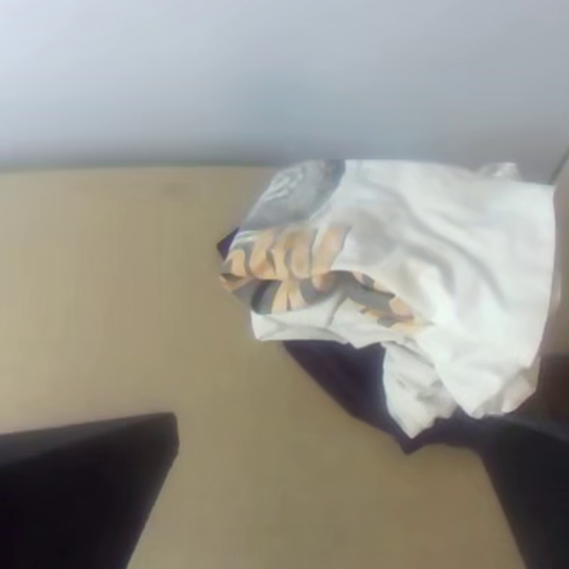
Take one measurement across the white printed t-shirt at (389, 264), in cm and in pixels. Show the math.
True size ≈ 20.6 cm
Edge pixels: (385, 403), (393, 162)
Apparent size = √((393 − 385)² + (403 − 162)²) = 241 px
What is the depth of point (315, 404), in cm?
40.4
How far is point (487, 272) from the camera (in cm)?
32.8
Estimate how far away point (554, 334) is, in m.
1.278
